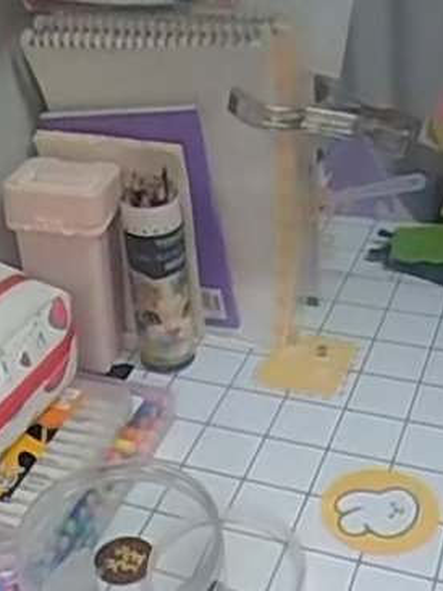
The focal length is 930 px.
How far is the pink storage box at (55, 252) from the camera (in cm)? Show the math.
Edges: (77, 161), (80, 368)
Actual size ≈ 17.1 cm
Apparent size = √((80 - 77)² + (368 - 161)²) = 207 px
Depth = focal length × actual size / apparent size = 930 × 17.1 / 207 = 76.8 cm
